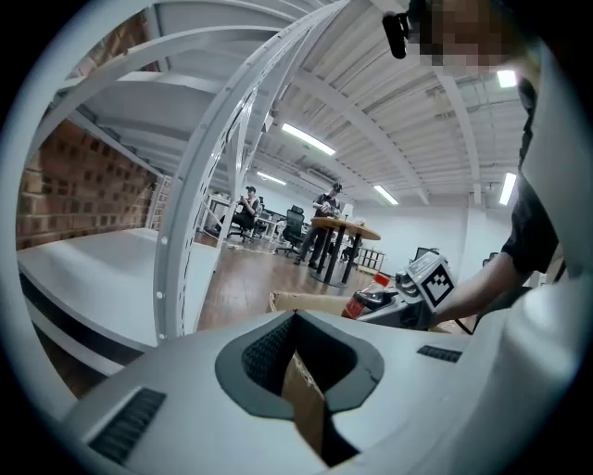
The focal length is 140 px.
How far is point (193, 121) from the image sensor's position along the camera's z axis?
0.672ft

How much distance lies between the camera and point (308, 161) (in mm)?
4015

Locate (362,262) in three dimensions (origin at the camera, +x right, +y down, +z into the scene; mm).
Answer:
(2205, 881, 4397)

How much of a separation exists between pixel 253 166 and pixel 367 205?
4482 millimetres

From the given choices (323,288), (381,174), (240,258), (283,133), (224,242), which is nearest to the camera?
(323,288)

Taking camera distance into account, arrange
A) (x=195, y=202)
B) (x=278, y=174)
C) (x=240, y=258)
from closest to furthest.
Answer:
(x=195, y=202), (x=240, y=258), (x=278, y=174)

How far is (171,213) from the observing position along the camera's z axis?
10.7 cm

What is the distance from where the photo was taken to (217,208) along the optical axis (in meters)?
3.285

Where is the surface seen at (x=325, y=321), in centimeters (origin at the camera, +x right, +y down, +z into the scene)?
(2.0, 5.9, 8.6)

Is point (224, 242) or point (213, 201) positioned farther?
point (213, 201)

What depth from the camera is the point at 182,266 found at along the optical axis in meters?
0.120

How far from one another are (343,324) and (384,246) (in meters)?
5.240

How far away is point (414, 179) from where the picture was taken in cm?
281.4

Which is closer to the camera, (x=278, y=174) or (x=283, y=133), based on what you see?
(x=283, y=133)

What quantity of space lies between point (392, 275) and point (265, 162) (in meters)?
5.545

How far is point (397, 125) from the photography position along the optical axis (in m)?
1.862

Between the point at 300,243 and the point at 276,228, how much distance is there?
189.4 cm

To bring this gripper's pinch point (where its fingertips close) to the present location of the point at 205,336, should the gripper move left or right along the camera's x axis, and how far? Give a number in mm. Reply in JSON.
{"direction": "left", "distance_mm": 58}

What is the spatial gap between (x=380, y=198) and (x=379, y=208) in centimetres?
38.8

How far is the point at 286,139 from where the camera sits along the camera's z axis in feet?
10.169

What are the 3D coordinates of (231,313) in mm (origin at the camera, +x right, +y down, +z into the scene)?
(-313, 370, 586)

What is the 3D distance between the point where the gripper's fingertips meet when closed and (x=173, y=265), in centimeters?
13.1

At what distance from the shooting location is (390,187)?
391.5cm

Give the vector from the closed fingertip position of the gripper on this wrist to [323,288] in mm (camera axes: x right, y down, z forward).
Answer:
(274, 503, 1288)

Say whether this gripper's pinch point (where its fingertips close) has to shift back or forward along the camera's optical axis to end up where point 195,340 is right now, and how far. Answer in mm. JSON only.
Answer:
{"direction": "back", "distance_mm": 58}

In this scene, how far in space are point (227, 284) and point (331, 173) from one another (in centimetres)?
442.6

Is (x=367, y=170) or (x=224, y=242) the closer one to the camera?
(x=224, y=242)
